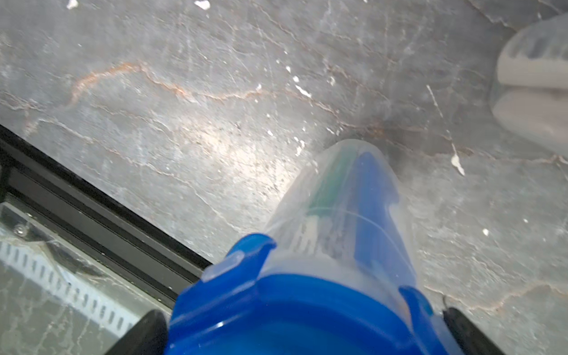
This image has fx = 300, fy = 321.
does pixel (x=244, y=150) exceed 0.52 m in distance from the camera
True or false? false
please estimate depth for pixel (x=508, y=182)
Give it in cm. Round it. About 21 cm from the camera.
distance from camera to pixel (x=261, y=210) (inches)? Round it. About 10 in.
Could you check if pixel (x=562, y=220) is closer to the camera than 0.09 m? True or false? false
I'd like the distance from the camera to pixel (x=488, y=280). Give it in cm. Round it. Maybe 23 cm.
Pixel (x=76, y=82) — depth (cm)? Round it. That's 27 cm.
